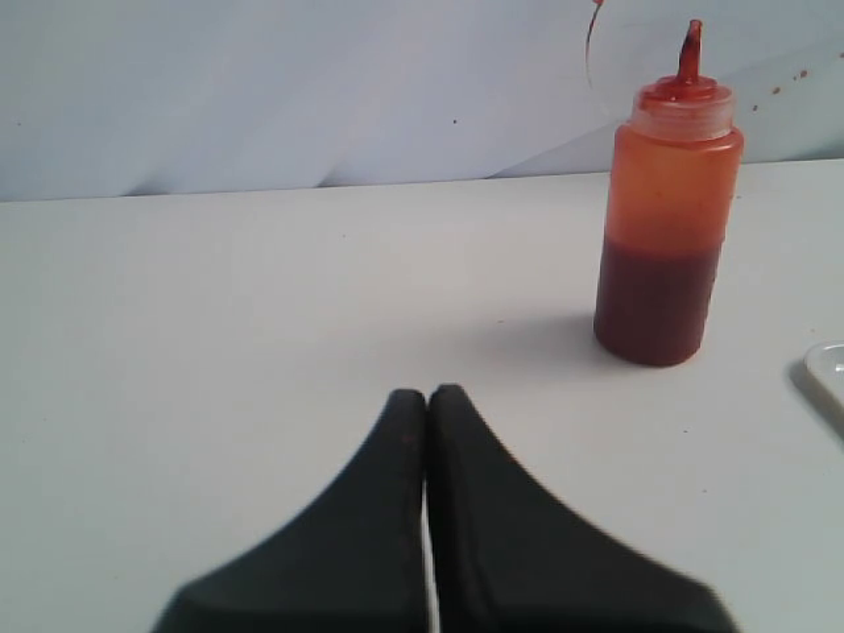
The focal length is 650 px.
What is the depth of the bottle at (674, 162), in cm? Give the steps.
Actual size ≈ 20.2 cm
Edge pixels: (633, 362), (701, 37)
Apparent size = √((701 − 633)² + (362 − 37)²) = 332 px
Depth = focal length × actual size / apparent size = 650 × 20.2 / 332 = 39.5 cm
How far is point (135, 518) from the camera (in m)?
0.34
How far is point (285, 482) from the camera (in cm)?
35.8
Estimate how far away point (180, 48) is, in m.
0.61
